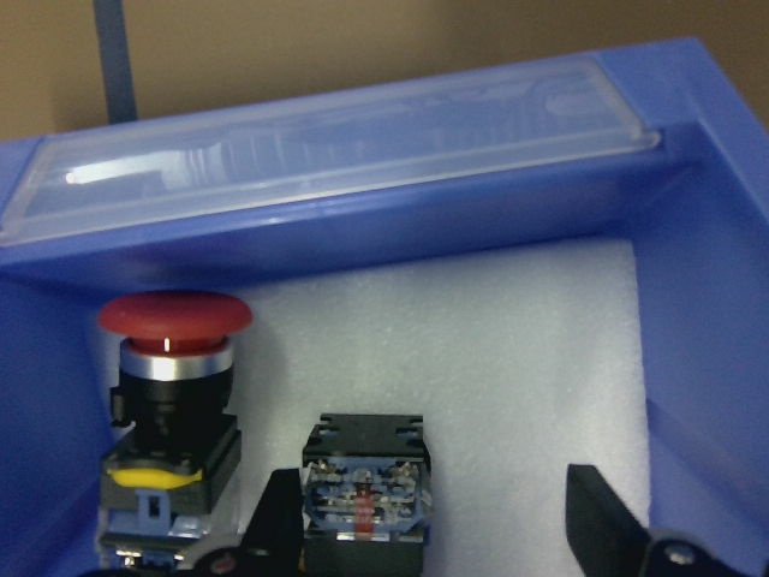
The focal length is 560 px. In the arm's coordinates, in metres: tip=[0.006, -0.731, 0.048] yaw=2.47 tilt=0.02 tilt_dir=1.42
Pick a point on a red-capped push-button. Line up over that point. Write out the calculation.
Red-capped push-button: pixel (173, 349)
Spot straight below the gripper: (431, 490)
Gap right in the image ≈ -0.068 m
Gap up in the image ≈ 0.044 m
Image right, in the arm's axes = (cos(yaw), sin(yaw)) = (cos(2.47), sin(2.47)) = (-0.783, 0.622)
Image up, in the arm's axes = (-sin(yaw), cos(yaw)) = (-0.622, -0.783)
Move = gap right × image right + gap up × image up = -0.068 × (-0.783, 0.622) + 0.044 × (-0.622, -0.783) = (0.026, -0.077) m
Goal = tip + move = (0.006, -0.731) + (0.026, -0.077) = (0.032, -0.808) m
Length of the move = √(0.026² + (-0.077)²) = 0.081 m
Lined up before moving (within 0.02 m)? 0.081 ≥ 0.02, so no
